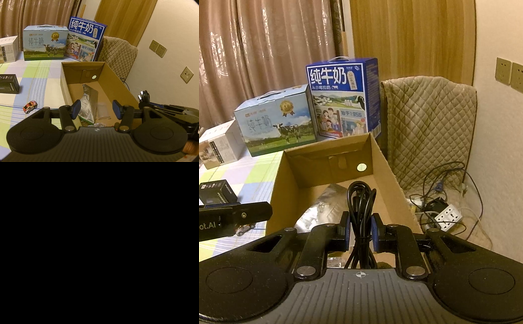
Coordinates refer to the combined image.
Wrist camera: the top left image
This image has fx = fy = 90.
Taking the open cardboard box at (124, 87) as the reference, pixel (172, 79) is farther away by 0.190 m.
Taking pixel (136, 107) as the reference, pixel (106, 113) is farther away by 0.079 m.
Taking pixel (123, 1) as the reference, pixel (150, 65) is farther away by 0.255 m.
